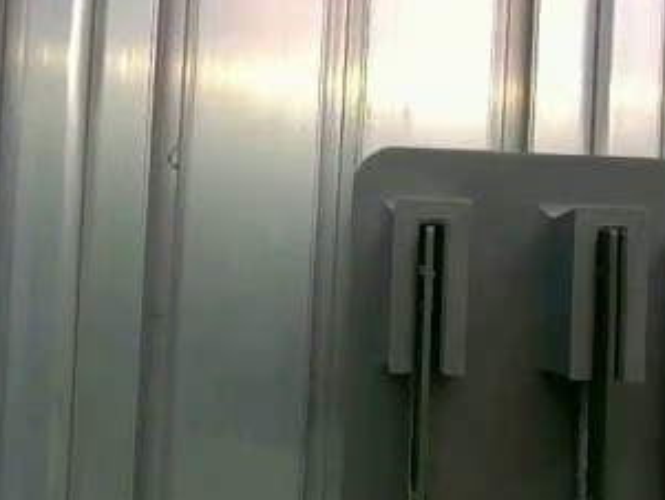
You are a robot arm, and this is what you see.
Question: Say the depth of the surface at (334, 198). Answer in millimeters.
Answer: 205

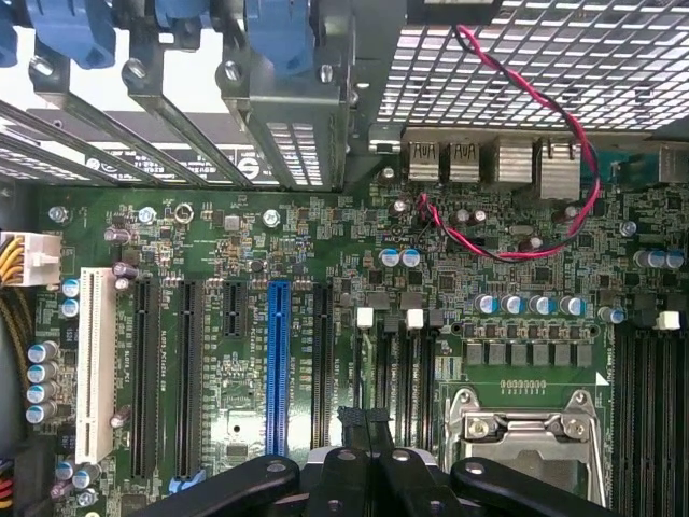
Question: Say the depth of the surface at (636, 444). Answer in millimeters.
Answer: 200

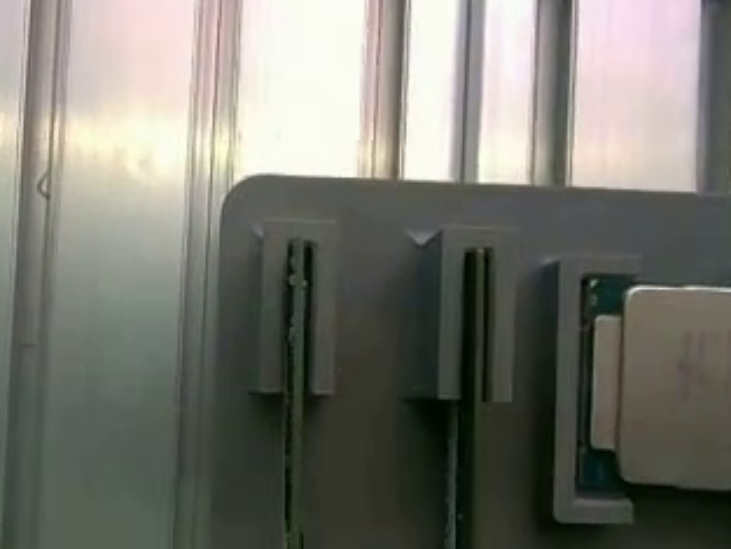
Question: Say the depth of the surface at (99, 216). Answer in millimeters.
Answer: 211

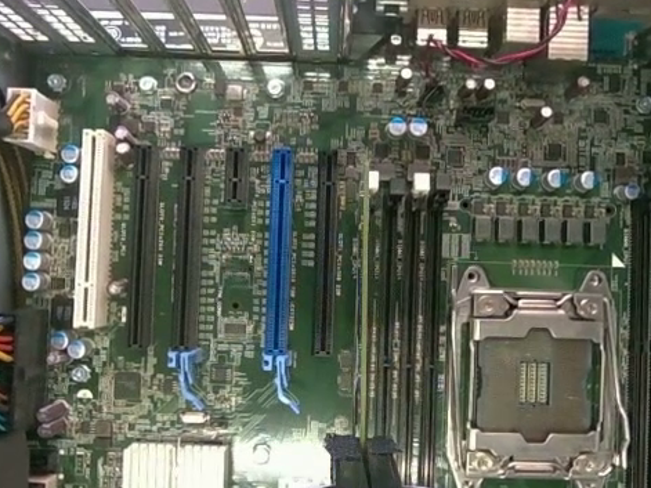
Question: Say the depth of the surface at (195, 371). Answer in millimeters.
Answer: 244

